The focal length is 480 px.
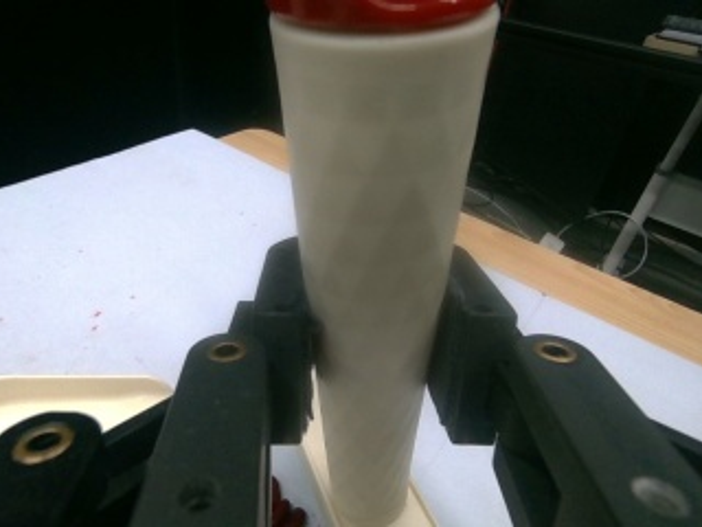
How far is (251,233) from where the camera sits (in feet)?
1.22

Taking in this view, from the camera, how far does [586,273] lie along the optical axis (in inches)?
16.39

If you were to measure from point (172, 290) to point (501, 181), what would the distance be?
1.78 metres

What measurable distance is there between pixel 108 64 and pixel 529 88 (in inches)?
53.01

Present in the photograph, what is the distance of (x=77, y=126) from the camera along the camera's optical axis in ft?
3.58

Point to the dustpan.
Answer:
(1,422)

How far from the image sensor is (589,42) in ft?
2.88

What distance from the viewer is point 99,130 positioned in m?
1.15

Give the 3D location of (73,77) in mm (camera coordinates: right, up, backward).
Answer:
(-631, 422, -1043)

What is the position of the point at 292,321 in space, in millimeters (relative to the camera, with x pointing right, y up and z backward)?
(-9, -9, -76)

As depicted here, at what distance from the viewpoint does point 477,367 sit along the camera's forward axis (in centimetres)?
8.0

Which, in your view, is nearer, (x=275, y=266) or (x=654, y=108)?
(x=275, y=266)

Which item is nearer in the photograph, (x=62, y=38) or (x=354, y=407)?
(x=354, y=407)

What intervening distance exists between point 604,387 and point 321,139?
0.05 meters

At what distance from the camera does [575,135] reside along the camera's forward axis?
160.3 cm

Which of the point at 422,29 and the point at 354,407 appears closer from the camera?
the point at 422,29

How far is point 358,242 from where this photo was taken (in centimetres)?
6.9
